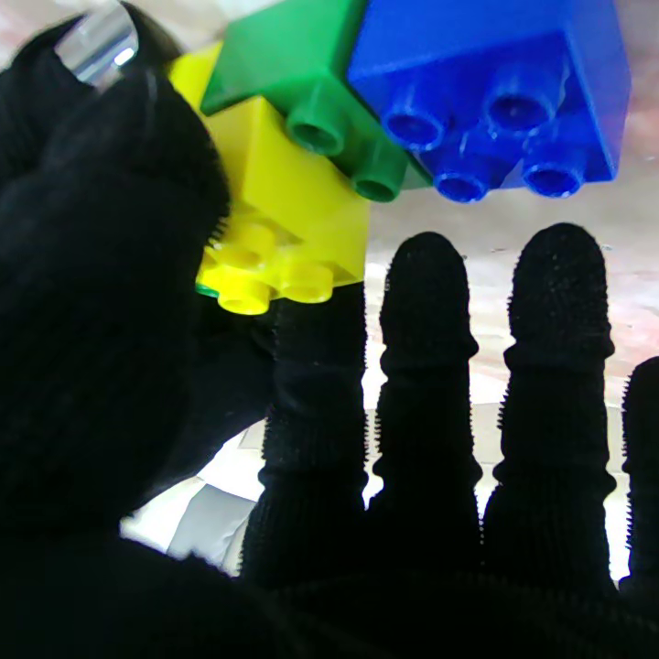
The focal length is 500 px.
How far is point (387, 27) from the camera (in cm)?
7.2
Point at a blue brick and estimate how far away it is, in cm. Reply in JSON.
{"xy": [491, 79], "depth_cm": 6.6}
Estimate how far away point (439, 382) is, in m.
0.121
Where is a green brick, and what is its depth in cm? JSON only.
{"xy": [284, 58], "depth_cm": 8.0}
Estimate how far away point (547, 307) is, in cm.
10.9
